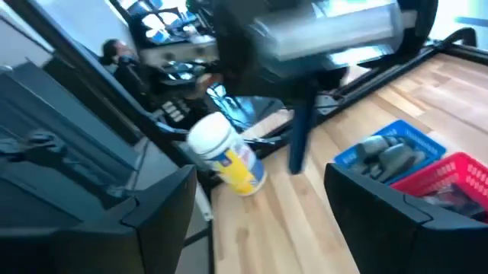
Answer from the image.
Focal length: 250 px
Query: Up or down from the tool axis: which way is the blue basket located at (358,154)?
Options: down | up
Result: down
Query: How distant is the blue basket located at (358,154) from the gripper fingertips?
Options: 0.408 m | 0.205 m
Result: 0.408 m
